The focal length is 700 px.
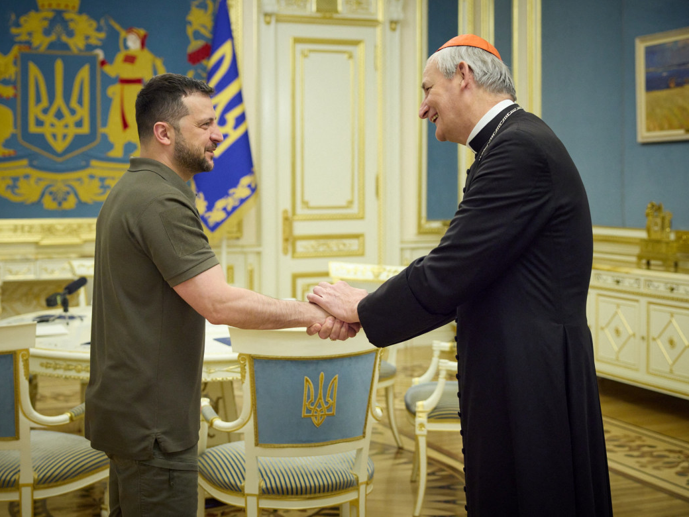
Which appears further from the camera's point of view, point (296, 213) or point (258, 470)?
point (296, 213)

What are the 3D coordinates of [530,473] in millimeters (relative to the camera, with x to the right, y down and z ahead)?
(389, 449, 1471)

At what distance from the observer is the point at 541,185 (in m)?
1.47

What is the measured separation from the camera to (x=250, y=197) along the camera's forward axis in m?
5.76

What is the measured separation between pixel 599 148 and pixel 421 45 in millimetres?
1938

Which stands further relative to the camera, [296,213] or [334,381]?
[296,213]

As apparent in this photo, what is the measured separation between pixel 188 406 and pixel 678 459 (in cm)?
309

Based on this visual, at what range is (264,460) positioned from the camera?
2.35 m

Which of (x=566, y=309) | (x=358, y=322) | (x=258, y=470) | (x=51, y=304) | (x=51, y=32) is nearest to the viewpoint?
(x=566, y=309)

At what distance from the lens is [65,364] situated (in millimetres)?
2737

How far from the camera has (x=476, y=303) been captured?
1557 mm

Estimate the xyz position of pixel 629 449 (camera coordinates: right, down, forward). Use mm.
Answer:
(1576, 1056, 3919)

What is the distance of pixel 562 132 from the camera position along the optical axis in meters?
6.11

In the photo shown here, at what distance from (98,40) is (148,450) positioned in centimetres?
500

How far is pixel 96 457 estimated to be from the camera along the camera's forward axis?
248 cm

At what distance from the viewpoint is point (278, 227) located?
634 cm

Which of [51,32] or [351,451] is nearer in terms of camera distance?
[351,451]

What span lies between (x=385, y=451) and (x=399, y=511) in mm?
786

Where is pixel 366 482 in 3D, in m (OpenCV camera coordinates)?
(0.07, 0.75, 2.34)

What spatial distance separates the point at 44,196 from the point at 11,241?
455 mm

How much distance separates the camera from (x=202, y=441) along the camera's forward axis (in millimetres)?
2525

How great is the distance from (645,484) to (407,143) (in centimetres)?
407

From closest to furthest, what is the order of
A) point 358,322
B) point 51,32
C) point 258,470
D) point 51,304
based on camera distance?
point 358,322
point 258,470
point 51,304
point 51,32
